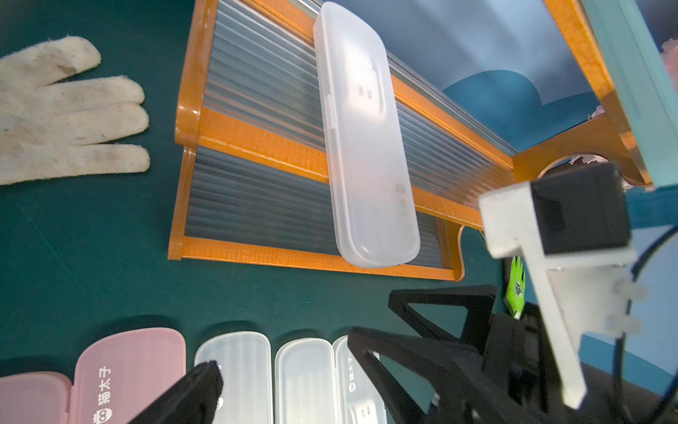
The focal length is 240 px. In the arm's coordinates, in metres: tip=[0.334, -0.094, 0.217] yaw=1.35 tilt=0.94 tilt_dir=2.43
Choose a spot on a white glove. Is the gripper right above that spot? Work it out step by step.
White glove: at (70, 110)
Going straight down, the gripper lands at: (235, 335)
Error right in the picture: about -0.168 m
Error up in the picture: about 0.187 m
Picture right, in the arm's axes = (cos(yaw), sin(yaw)) = (cos(1.35), sin(1.35)) = (0.219, 0.976)
Picture up, in the arm's axes = (-sin(yaw), cos(yaw)) = (-0.976, 0.219)
Move = error right * picture right + error up * picture up = -0.168 * (0.219, 0.976) + 0.187 * (-0.976, 0.219) = (-0.219, -0.123) m
New position = tip + move = (0.334, -0.094) + (-0.219, -0.123) = (0.115, -0.217) m
Distance to move = sqrt((-0.219)^2 + (-0.123)^2) = 0.251 m
Lined up (within 0.02 m)? 0.251 >= 0.02, so no
